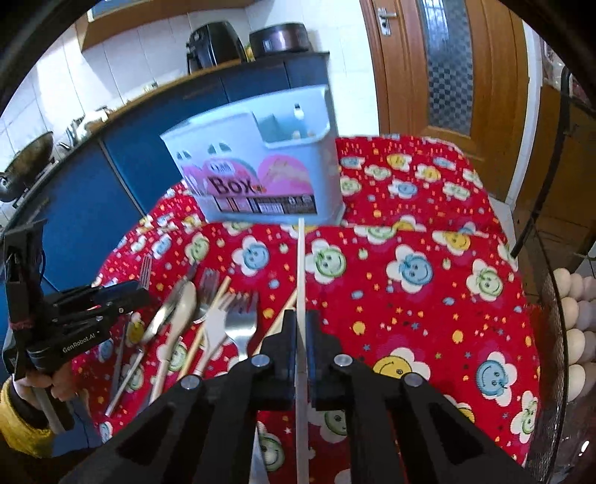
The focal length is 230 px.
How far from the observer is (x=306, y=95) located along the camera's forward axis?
0.180 metres

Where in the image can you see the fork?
(146,271)

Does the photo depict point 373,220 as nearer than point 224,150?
No

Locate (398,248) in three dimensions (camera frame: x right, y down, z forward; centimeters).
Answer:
(8.4, -0.9, 18.2)

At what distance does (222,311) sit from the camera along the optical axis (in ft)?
0.614

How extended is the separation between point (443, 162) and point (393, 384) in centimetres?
34.4

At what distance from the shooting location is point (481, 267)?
155mm

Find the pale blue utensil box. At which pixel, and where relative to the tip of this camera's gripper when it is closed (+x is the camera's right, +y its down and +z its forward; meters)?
[261, 167], offset (-0.035, -0.120, 0.065)

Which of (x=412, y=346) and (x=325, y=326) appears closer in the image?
(x=412, y=346)

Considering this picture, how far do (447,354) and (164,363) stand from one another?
0.227m

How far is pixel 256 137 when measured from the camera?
0.171 m

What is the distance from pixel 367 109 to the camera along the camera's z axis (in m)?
1.126

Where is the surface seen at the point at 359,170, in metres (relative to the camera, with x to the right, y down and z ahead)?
(0.089, -0.131, 0.312)

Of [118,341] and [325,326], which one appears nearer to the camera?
[325,326]

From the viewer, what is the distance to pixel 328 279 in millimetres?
190

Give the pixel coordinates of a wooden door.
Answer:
[446, 74]

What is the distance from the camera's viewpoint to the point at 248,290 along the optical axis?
20.5 cm

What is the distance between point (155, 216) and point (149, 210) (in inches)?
12.02

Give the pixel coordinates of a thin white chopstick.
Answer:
[300,260]

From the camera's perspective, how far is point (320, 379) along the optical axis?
2.65 inches

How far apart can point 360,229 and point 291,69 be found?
42.70 inches
